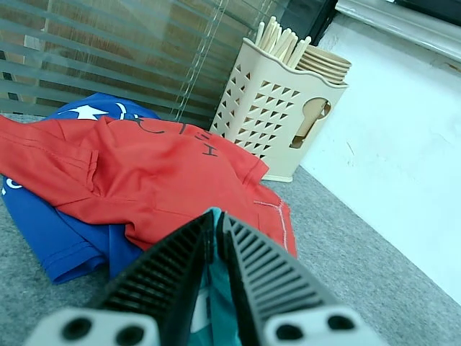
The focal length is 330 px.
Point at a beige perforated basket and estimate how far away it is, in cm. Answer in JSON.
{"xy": [288, 122], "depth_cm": 44.3}
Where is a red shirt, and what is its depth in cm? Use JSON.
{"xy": [166, 181], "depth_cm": 28.2}
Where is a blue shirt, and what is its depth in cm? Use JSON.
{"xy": [43, 238], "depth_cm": 21.1}
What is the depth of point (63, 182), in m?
0.240
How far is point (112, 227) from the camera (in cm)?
23.4
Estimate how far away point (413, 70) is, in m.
0.485
